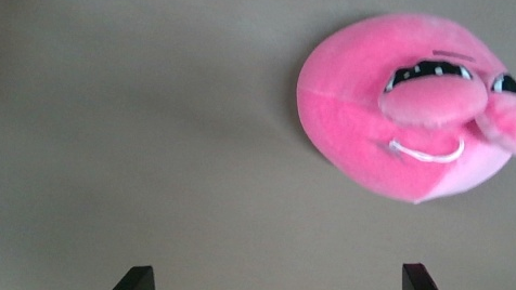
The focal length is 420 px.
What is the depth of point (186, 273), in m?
0.440
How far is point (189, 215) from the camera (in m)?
0.430
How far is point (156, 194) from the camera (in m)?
0.425
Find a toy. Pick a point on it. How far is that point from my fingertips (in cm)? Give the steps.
Where the fingertips would meet: pixel (278, 272), depth ≈ 16.4 cm
Toy: pixel (410, 106), depth ≈ 23.8 cm
Forward = object depth − fingertip depth = 23.8 − 16.4 = 7.4 cm
Right of the fingertips ≈ 7.0 cm
Down from the fingertips ≈ -6.7 cm
Distance = √(forward² + right² + down²) = √(7.4² + 7.0² + (-6.7)²) = 12.2 cm
